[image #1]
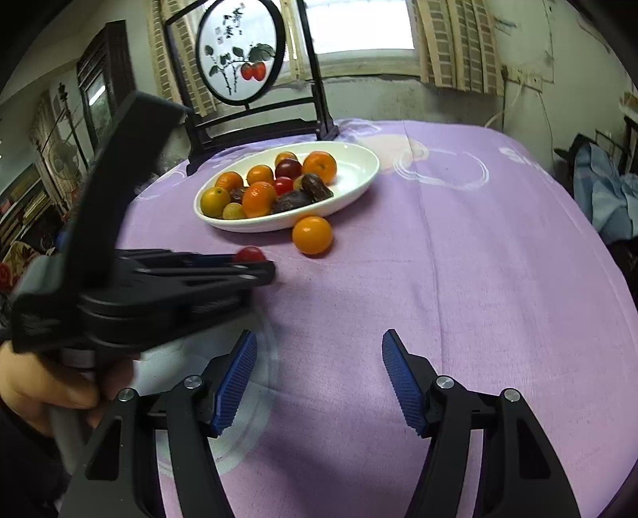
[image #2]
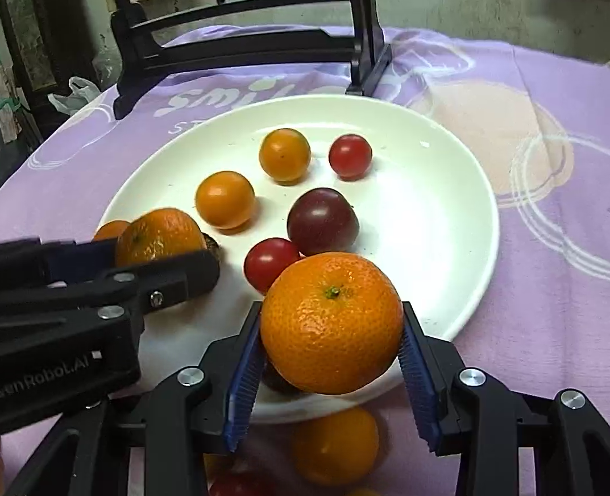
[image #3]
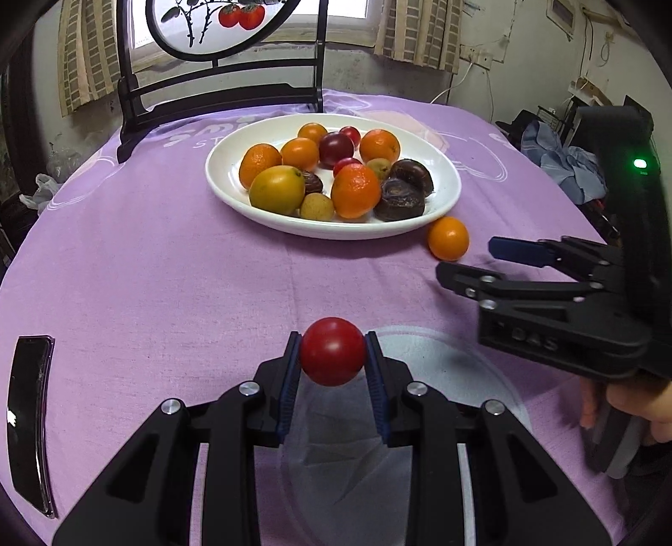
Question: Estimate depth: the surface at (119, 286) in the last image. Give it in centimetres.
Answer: about 15.4 centimeters

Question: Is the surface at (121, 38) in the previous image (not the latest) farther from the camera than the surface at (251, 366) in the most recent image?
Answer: yep

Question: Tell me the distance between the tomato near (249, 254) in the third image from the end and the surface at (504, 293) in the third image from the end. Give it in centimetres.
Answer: about 21.3 centimeters

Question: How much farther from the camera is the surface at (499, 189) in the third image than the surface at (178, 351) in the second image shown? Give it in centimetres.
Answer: 11.1 centimeters

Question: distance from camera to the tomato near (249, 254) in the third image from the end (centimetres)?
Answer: about 19.5 centimeters

